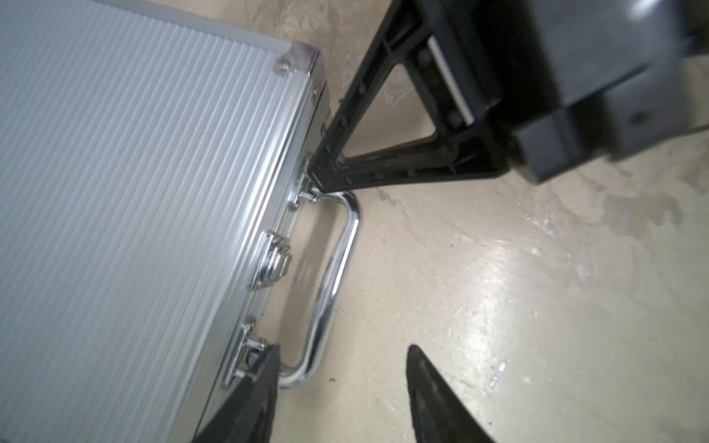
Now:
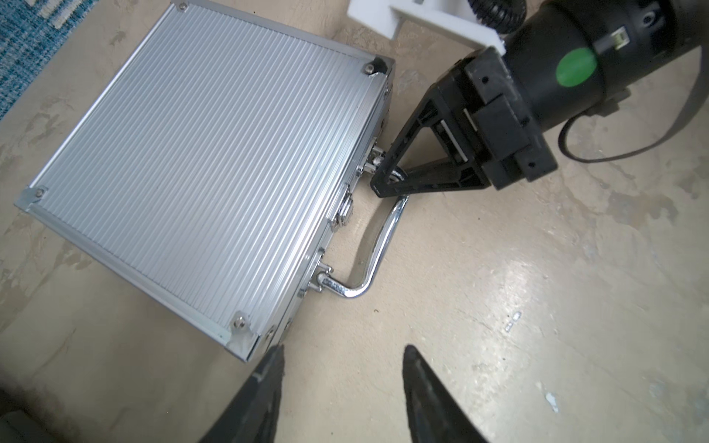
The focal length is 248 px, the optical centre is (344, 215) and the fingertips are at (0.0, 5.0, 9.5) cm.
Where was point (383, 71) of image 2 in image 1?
[303, 68]
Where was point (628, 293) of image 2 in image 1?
[631, 322]
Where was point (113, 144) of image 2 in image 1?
out of view
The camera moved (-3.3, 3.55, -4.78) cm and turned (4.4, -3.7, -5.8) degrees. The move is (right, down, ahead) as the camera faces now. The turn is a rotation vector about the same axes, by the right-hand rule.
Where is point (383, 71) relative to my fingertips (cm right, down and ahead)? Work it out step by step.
Same point in image 1: (303, 68)
Lens distortion: small
Without the rotation = (303, 68) rotated by (-4.4, 3.7, 5.8) degrees = (334, 91)
Shift in x = 334 - 383 = -49 px
Pixels from centre = 334 - 344 = -10 px
Depth = (focal length * move right - pixels from centre * move ahead) / shift = (248 * (-3.3) - (-10) * (-4.78)) / (-49) = (-818.4 - 47.8) / (-49) = -866.2 / (-49) = 17.7 cm
Right of the camera ~ 2.8 cm
Down from the camera ~ -9.6 cm
Offset = (right, down, depth) - fingertips = (2.8, -9.6, 17.7) - (0.0, 5.0, 9.5) = (2.8, -14.6, 8.2) cm
Is that point where the fingertips would close? no
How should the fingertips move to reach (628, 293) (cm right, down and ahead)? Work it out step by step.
Same point in image 1: (631, 322)
Lens distortion: small
Without the rotation = (631, 322) rotated by (-4.4, 3.7, 5.8) degrees = (671, 389)
Shift in y = 389 - 293 = 96 px
Pixels from centre = 389 - 215 = 174 px
Depth = (focal length * move down - pixels from centre * move ahead) / shift = (248 * 3.55 - 174 * (-4.78)) / 96 = (880.4 - (-831.72)) / 96 = 1712.12 / 96 = 17.8 cm
Right of the camera ~ 20.5 cm
Down from the camera ~ 5.3 cm
Offset = (right, down, depth) - fingertips = (20.5, 5.3, 17.8) - (0.0, 5.0, 9.5) = (20.5, 0.3, 8.3) cm
Is that point where the fingertips would close? no
